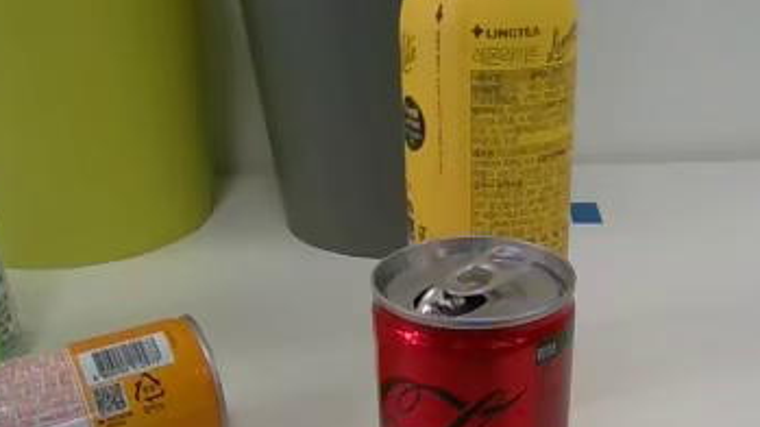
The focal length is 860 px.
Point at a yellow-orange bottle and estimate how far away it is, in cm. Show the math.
Pixel: (486, 42)
Opposite edges: (401, 44), (575, 44)
Span in pixels = 575 - 401 = 174 px
Actual span ~ 5.9 cm
Distance from the camera = focal length * actual span / span in pixels = 860 * 5.9 / 174 = 29.2 cm
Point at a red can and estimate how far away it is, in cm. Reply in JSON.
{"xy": [475, 367], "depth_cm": 20.1}
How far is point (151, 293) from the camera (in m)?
0.463
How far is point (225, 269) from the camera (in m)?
0.490
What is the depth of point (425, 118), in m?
0.296
